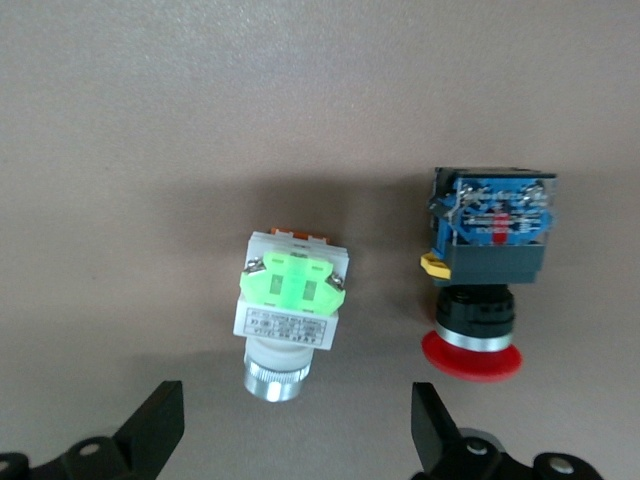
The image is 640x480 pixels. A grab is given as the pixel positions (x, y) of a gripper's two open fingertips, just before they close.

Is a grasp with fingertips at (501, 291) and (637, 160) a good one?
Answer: No

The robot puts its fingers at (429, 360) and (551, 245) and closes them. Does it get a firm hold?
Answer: No

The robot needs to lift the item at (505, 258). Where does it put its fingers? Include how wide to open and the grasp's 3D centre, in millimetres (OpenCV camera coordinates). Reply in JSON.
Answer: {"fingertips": [[409, 283], [546, 157]], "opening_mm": 72, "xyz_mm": [61, -9, 155]}

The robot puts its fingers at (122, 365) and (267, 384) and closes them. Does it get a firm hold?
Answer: No

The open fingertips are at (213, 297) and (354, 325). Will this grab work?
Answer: Yes

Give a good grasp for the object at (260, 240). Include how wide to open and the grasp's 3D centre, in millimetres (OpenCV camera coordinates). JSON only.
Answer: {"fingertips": [[214, 298], [355, 320]], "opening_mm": 60, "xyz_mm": [-16, 28, 164]}

